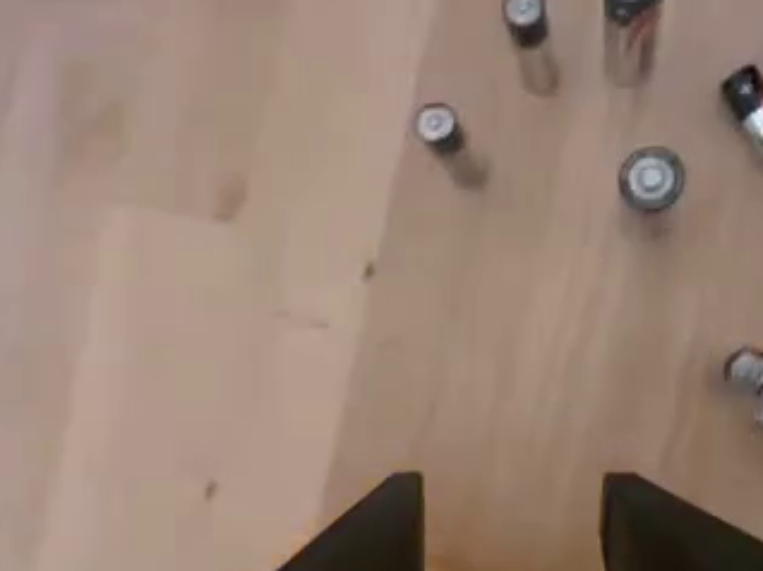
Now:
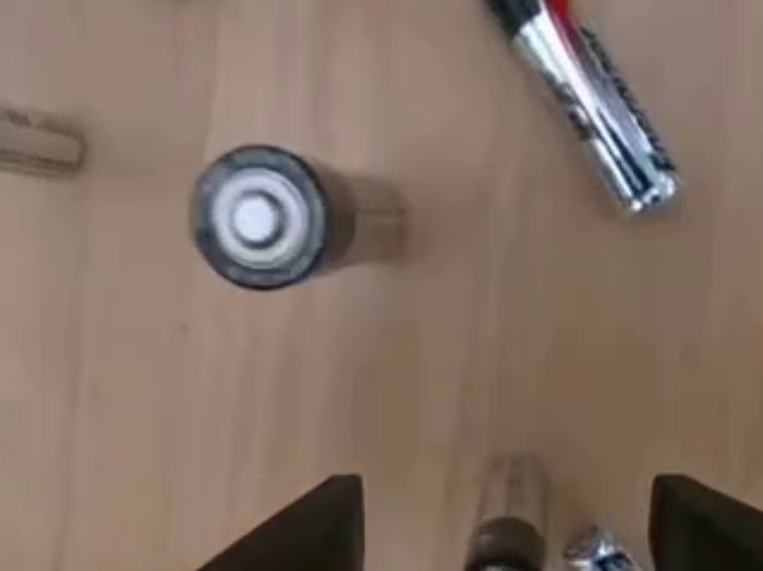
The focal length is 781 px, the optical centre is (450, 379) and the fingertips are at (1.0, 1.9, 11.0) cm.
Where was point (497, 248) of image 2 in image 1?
[724, 237]
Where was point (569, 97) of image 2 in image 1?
out of view
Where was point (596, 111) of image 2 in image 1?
out of view
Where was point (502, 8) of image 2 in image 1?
[737, 105]
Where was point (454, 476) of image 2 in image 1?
[688, 370]
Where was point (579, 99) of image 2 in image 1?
out of view
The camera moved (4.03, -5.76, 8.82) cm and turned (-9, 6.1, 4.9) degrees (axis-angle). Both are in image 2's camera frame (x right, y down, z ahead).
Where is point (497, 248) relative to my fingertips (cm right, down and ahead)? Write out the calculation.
In image 1: (724, 237)
Lens distortion: small
Without the rotation = (724, 237) rotated by (9, -6.1, -4.9) degrees = (625, 92)
Parallax in y = 92 - 248 = -156 px
Pixels from centre = 92 - 379 = -287 px
Depth = (focal length · move down - pixels from centre · move ahead) / parallax = (781 · (-5.76) - (-287) · 8.82) / (-156) = (-4498.56 - (-2531.34)) / (-156) = -1967.22 / (-156) = 12.6 cm
Right of the camera = (x - centre x) · depth / focal length = (497 - 450) · 12.6 / 781 = 0.8 cm
Down from the camera = (y - centre y) · depth / focal length = (248 - 379) · 12.6 / 781 = -2.1 cm
From the fingertips = (right, down, depth) - fingertips = (0.8, -2.1, 12.6) - (1.0, 1.9, 11.0) = (-0.2, -4.0, 1.6) cm
Between the fingers? no
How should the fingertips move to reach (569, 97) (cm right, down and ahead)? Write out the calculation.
In image 1: out of view, so can't triangulate
Depth ≈ 11.1 cm
Right of the camera = (x - centre x) · depth / focal length = (569 - 450) · 11.1 / 781 = 1.7 cm
Down from the camera = (y - centre y) · depth / focal length = (97 - 379) · 11.1 / 781 = -4.0 cm
From the fingertips = (right, down, depth) - fingertips = (1.7, -4.0, 11.1) - (1.0, 1.9, 11.0) = (0.7, -5.9, 0.1) cm
Between the fingers? no
